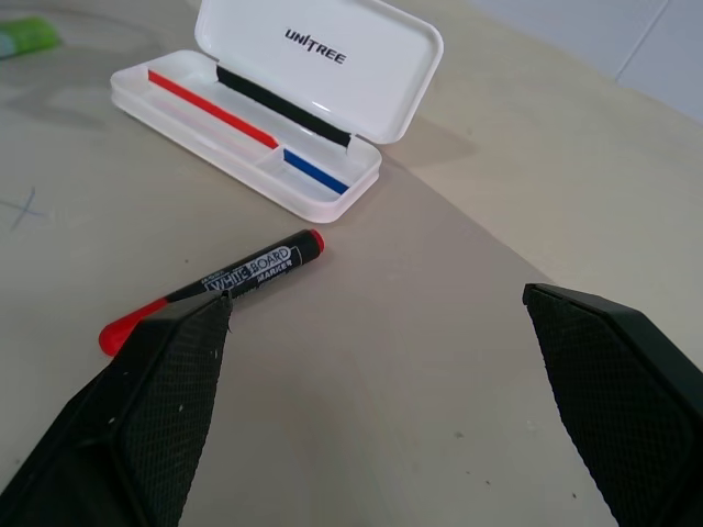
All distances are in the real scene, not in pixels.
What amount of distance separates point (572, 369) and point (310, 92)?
11.98 inches

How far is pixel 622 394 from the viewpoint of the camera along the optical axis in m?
0.068

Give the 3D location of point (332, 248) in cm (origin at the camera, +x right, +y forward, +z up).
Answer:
(-0.8, 28.0, 0.9)

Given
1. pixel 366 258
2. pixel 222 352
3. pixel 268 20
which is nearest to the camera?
pixel 222 352

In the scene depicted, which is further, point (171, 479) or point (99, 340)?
point (99, 340)

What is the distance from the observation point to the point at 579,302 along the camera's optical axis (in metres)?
0.082

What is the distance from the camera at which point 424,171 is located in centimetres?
35.3

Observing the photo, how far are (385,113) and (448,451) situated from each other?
22.3 cm

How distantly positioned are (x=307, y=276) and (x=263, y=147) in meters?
0.119

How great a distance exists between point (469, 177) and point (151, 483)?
34.3cm

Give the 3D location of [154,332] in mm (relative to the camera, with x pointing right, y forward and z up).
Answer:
(-32, 73, -12)

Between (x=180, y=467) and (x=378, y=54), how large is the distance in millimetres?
300

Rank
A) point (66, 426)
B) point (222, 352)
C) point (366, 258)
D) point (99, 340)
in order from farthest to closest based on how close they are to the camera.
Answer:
point (366, 258), point (99, 340), point (222, 352), point (66, 426)

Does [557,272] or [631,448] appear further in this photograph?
[557,272]

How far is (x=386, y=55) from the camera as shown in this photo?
301 millimetres

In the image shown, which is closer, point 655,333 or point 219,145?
point 655,333

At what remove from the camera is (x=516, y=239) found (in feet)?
1.044

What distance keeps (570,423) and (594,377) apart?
0.013 meters

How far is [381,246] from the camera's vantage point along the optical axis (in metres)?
0.289

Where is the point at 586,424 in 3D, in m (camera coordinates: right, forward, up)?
(0.043, 0.077, -0.029)

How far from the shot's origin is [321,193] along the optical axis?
1.009 ft

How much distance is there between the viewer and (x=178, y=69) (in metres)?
0.361

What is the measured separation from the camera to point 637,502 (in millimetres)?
64
